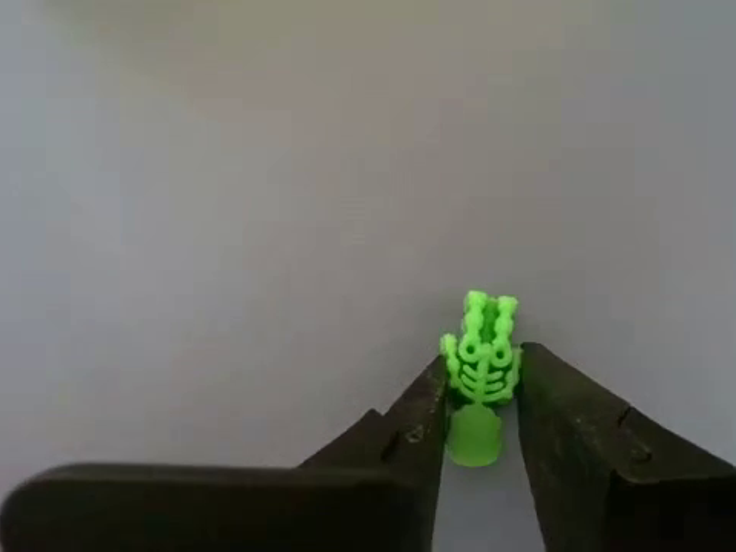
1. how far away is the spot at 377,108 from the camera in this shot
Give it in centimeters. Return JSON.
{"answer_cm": 12}
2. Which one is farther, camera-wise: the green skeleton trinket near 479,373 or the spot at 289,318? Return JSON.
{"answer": "spot at 289,318"}
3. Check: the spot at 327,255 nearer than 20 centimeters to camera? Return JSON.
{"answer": true}
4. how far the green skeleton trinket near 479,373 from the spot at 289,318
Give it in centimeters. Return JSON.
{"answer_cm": 5}
